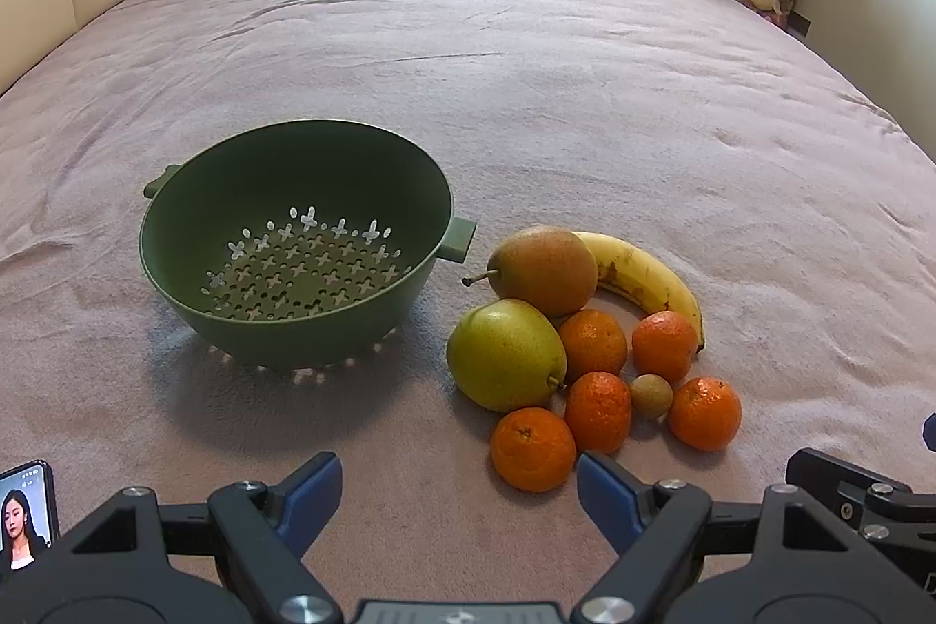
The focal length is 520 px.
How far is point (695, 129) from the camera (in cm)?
54.4
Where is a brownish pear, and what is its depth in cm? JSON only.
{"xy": [544, 271], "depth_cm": 30.5}
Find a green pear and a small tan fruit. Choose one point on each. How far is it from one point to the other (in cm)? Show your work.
Green pear: at (504, 353), depth ≈ 27.7 cm
Small tan fruit: at (651, 396), depth ≈ 28.9 cm
Offset in the image plane ≈ 9.3 cm
Depth offset = 28.9 − 27.7 = 1.2 cm
Total distance = √(offset in the image plane² + depth offset²) = √(9.3² + 1.2²) = 9.4 cm
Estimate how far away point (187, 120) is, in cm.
52.6
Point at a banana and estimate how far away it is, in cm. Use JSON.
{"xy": [649, 278], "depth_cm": 34.4}
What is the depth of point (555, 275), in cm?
30.5
